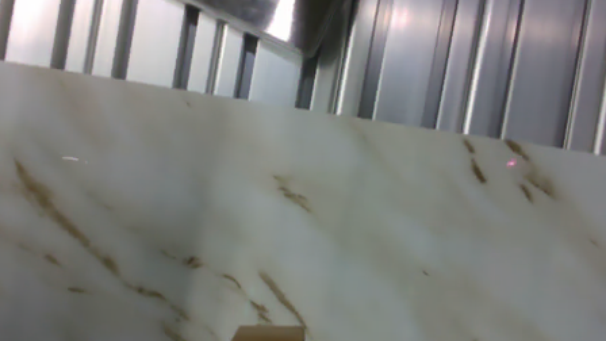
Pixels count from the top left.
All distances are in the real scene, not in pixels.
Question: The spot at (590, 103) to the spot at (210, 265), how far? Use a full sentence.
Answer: The spot at (210, 265) lies at a distance from the spot at (590, 103) of about 25.7 centimetres.

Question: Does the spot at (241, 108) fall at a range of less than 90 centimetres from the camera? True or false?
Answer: true

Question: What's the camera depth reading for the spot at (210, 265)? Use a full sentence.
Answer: In this image, the depth of the spot at (210, 265) is roughly 38.5 centimetres.

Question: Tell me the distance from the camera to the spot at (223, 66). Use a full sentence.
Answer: The scene depth at the spot at (223, 66) is 39.2 centimetres.

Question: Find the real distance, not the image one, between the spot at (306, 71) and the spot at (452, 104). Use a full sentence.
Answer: Between the spot at (306, 71) and the spot at (452, 104), the distance is 9.4 centimetres.

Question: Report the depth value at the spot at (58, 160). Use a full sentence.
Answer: The z-distance from the camera to the spot at (58, 160) is 38.8 centimetres.

